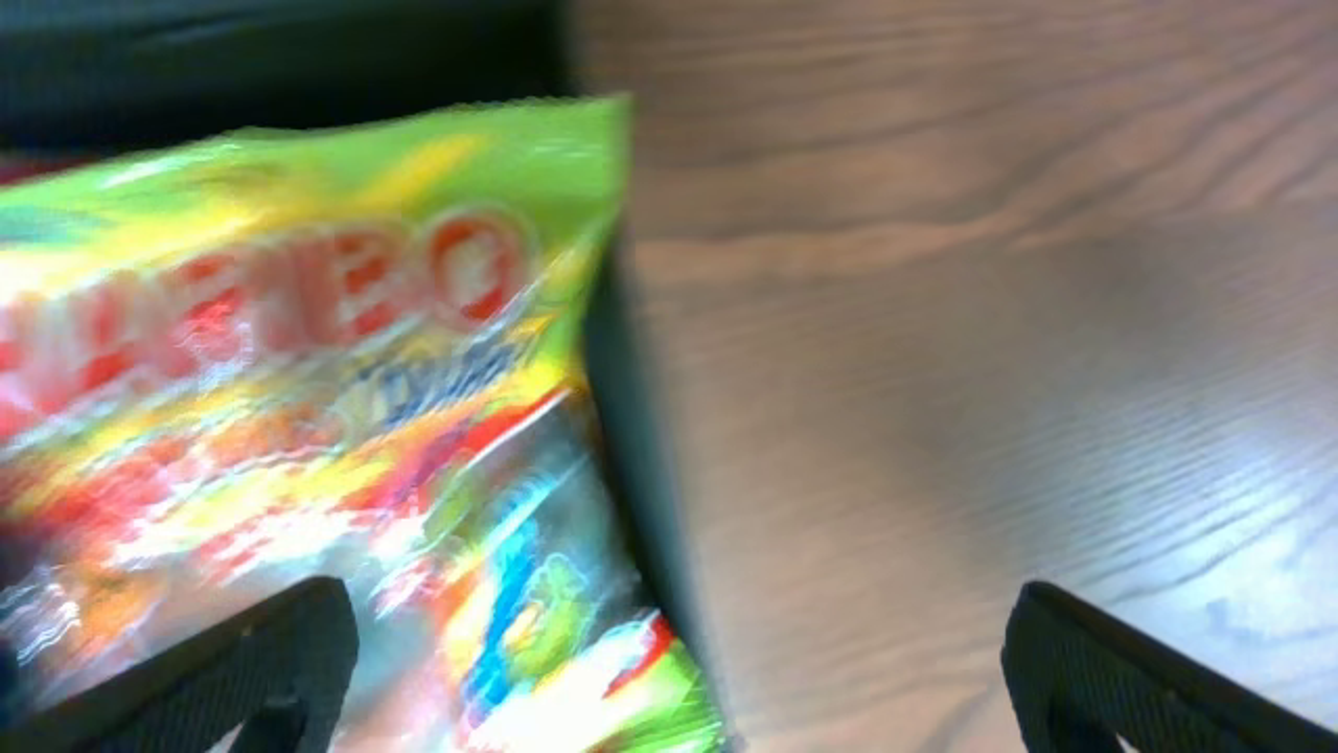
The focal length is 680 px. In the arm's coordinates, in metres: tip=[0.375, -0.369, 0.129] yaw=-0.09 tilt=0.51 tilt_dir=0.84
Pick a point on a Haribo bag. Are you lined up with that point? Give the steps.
Haribo bag: pixel (295, 408)
Going straight down, the gripper lands at: (580, 508)
Error right in the image ≈ -0.055 m
Error up in the image ≈ 0.025 m
Image right, in the arm's axes = (cos(yaw), sin(yaw)) = (cos(-0.09), sin(-0.09)) = (0.996, -0.090)
Image up, in the arm's axes = (-sin(yaw), cos(yaw)) = (0.090, 0.996)
Move = error right * image right + error up * image up = -0.055 * (0.996, -0.090) + 0.025 * (0.090, 0.996) = (-0.053, 0.030) m
New position = tip + move = (0.375, -0.369) + (-0.053, 0.030) = (0.322, -0.339) m
Length of the move = sqrt((-0.053)^2 + 0.030^2) = 0.061 m
Lined up (within 0.02 m)? 0.061 >= 0.02, so no
